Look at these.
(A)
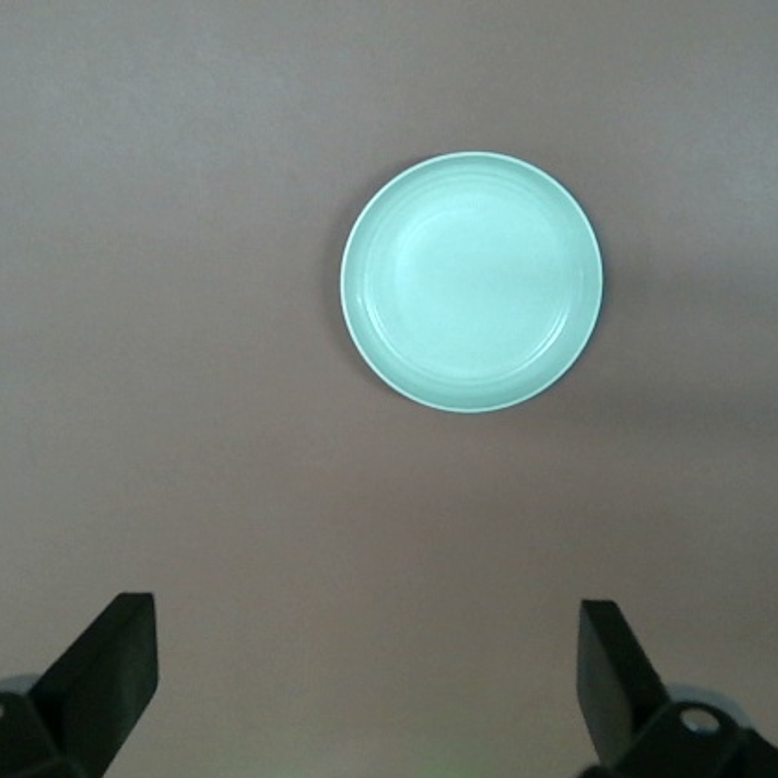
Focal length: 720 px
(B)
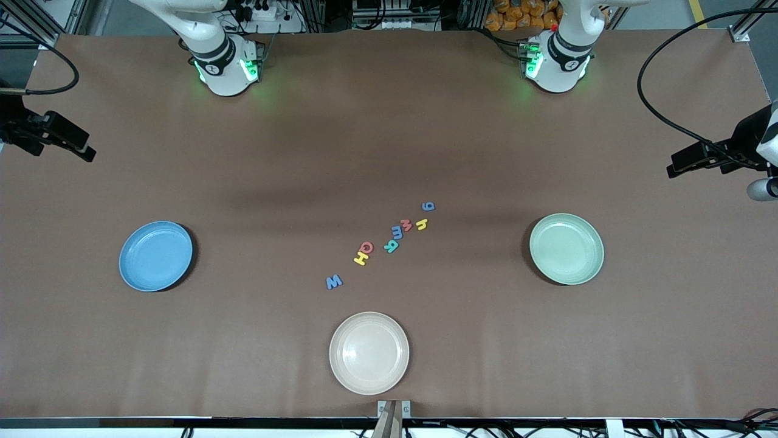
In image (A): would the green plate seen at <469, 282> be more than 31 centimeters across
Nope.

